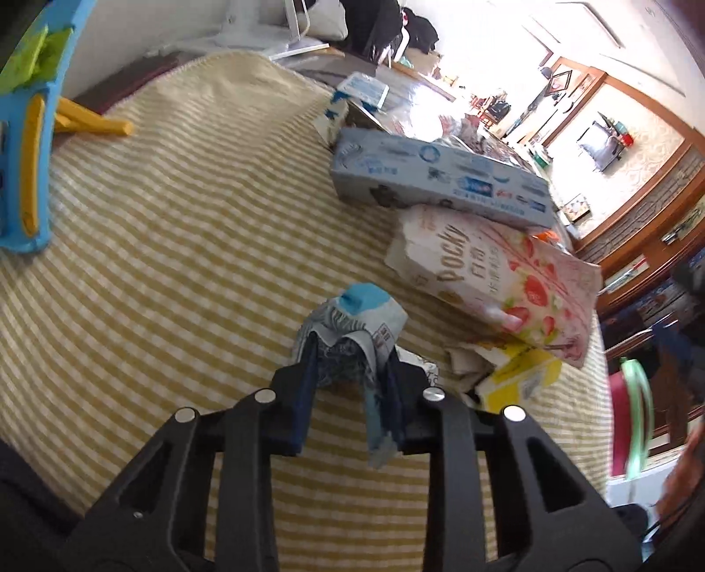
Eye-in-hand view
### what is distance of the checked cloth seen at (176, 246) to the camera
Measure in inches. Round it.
5

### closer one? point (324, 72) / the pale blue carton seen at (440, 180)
pale blue carton seen at (440, 180)

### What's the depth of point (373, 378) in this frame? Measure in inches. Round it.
4

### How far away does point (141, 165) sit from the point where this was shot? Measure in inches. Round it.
6

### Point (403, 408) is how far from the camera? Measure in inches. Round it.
3

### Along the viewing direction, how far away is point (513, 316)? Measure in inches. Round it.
5

